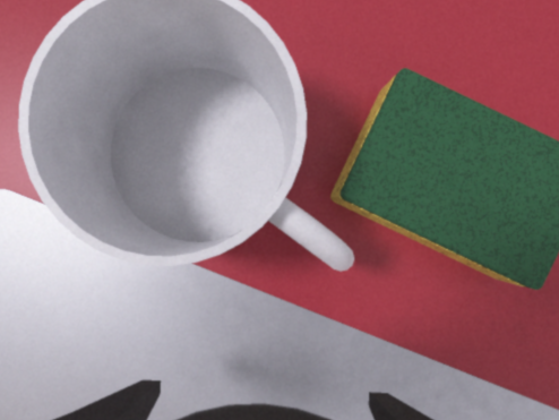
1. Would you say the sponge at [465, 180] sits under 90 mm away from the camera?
No
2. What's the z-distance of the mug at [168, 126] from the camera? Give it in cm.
About 20.3 cm
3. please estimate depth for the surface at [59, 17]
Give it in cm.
About 20.5 cm
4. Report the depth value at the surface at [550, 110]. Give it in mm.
About 215 mm
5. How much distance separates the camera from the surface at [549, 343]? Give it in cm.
About 21.3 cm
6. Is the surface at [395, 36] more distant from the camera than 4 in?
Yes
